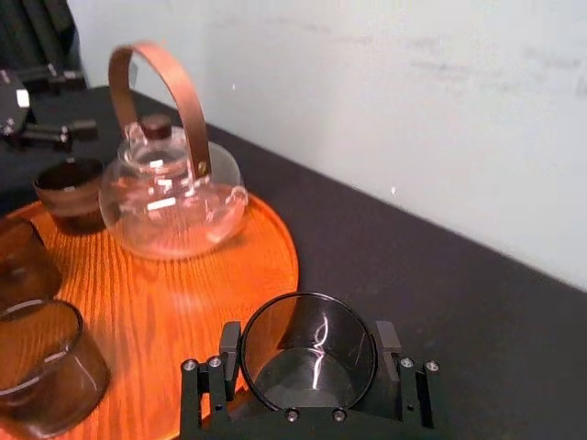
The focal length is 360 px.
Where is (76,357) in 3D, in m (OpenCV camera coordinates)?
(-0.131, 0.079, 0.214)

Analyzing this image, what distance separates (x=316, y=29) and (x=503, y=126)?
22.9 cm

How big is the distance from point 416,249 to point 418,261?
18mm

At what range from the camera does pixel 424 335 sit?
289mm

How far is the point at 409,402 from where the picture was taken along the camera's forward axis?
0.468ft

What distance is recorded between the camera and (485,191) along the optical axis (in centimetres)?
35.8

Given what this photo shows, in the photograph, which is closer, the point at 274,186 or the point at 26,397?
the point at 26,397

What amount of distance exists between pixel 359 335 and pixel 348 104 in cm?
31.2

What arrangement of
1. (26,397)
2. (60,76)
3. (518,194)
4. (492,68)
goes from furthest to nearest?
1. (60,76)
2. (518,194)
3. (492,68)
4. (26,397)

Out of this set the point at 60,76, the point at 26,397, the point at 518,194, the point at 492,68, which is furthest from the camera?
the point at 60,76

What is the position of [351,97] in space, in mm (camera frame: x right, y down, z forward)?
(65, -148, 417)

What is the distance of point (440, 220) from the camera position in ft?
1.339

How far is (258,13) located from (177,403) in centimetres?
44.9

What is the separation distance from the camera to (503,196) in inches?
13.69

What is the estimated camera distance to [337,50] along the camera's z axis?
15.86 inches

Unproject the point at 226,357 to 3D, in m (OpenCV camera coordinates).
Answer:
(-0.031, 0.059, 0.160)

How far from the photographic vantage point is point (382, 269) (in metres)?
0.348

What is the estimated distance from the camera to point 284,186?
471 mm

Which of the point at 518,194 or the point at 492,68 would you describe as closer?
the point at 492,68

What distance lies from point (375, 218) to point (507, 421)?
230 millimetres

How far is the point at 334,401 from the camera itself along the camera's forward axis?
187 millimetres

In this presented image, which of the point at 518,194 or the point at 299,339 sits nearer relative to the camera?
the point at 299,339

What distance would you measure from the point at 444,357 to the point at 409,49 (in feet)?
0.925
